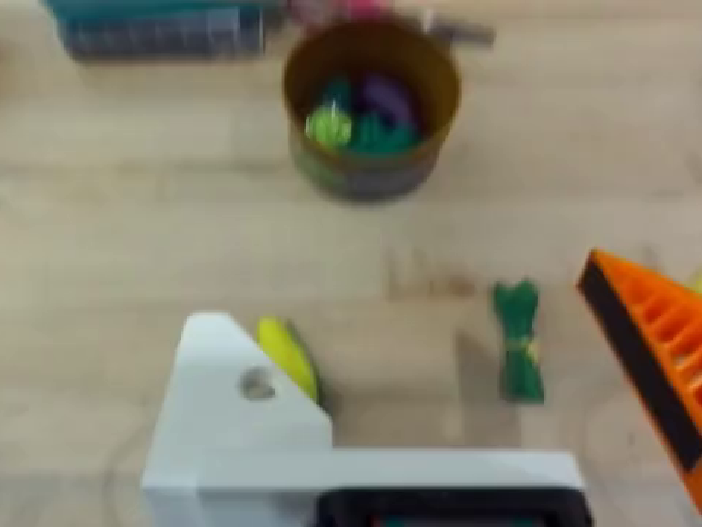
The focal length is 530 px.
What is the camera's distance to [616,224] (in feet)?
1.64

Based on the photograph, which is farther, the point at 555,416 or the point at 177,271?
the point at 177,271

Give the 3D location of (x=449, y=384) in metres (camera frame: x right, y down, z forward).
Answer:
(0.080, 0.098, 0.435)

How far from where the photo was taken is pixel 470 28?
586 millimetres

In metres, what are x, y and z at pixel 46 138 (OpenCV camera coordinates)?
(-0.297, -0.122, 0.508)

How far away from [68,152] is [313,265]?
0.869ft

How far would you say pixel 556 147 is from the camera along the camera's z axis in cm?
52.9

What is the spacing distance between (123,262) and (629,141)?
1.619 ft

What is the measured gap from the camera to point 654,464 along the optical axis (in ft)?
1.38

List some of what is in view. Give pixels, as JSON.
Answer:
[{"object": "bare white holder", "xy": [234, 417]}]

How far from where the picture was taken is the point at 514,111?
1.785ft

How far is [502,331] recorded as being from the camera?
45.4cm

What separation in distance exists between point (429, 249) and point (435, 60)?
15.9cm

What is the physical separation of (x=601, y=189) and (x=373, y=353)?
270 millimetres

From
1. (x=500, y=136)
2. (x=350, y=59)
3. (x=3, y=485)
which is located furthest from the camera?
(x=500, y=136)

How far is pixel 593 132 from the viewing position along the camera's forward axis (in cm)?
53.7

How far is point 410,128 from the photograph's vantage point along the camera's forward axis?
0.48m

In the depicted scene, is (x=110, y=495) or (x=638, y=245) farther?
(x=638, y=245)
